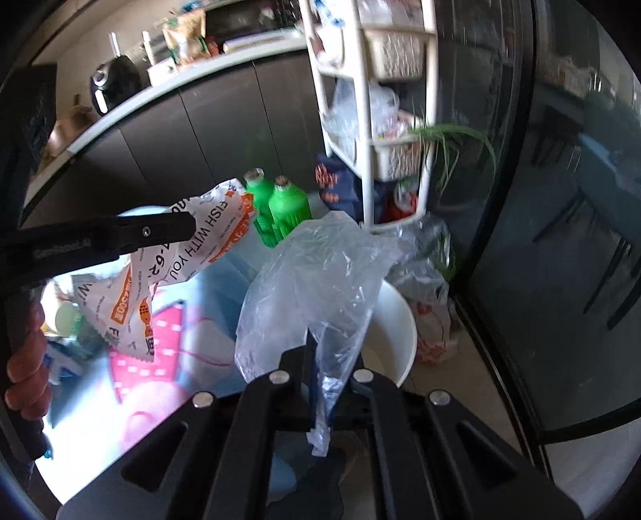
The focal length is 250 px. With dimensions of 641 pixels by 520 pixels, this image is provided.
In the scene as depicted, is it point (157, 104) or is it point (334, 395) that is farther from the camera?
point (157, 104)

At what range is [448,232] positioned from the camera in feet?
2.205

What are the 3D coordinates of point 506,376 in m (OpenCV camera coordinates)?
(0.582, 0.346, 0.550)

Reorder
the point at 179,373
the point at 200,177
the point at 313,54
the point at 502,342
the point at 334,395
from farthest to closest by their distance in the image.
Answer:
the point at 200,177 → the point at 502,342 → the point at 313,54 → the point at 179,373 → the point at 334,395

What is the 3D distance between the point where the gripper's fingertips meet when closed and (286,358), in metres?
0.040

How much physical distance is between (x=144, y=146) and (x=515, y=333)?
1514mm

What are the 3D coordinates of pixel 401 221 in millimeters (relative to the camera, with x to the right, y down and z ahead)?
(252, -139, 737)

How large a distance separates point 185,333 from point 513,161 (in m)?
0.640

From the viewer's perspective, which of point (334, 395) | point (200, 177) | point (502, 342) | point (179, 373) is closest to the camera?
point (334, 395)

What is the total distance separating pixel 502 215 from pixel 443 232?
20.0 cm

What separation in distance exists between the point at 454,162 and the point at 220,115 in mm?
858

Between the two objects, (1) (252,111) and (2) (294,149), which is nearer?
(1) (252,111)

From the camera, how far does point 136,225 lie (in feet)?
0.334

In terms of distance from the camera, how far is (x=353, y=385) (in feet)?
0.255

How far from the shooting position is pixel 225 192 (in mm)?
159

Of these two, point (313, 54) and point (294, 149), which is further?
point (294, 149)

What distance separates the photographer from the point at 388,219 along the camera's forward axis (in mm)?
796

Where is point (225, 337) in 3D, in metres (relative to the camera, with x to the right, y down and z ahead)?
(-0.098, 0.073, 0.232)

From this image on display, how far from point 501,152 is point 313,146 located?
0.829 meters

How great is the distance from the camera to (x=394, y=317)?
32.2 cm

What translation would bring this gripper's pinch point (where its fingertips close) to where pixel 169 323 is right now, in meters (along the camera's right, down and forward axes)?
(-0.151, 0.021, 0.076)

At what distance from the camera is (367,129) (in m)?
0.503

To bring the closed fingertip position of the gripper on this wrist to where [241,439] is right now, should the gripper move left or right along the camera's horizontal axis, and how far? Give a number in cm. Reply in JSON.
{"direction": "left", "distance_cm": 2.2}

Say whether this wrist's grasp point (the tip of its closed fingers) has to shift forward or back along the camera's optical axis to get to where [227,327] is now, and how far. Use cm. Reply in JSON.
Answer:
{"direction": "forward", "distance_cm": 12.5}

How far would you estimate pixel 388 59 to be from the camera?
374mm

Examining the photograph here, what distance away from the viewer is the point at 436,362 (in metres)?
0.629

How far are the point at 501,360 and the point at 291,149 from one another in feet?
3.809
